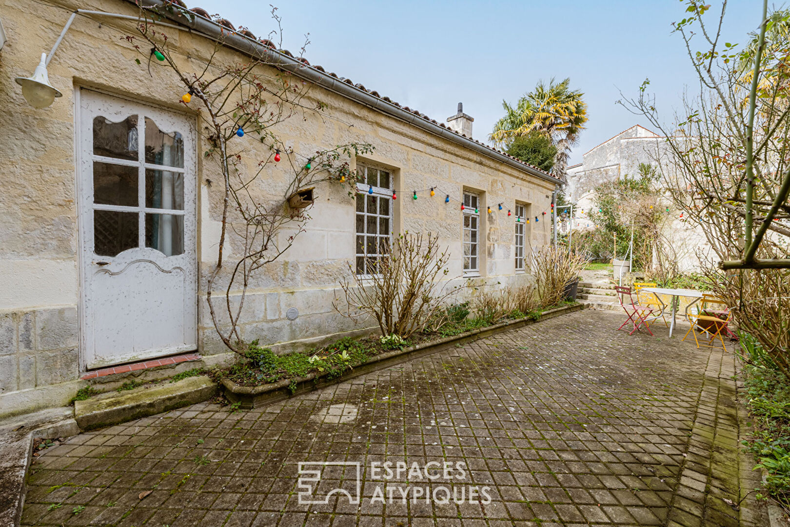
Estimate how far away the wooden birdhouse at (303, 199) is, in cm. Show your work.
Opposite edges: (288, 202), (313, 196)
Physical size ≈ 28.7 cm
Apparent size = √((313 - 288)² + (202 - 196)²) = 26 px
Focal length ≈ 340 px
Depth = focal length × physical size / apparent size = 340 × 28.7 / 26 = 375.3 cm
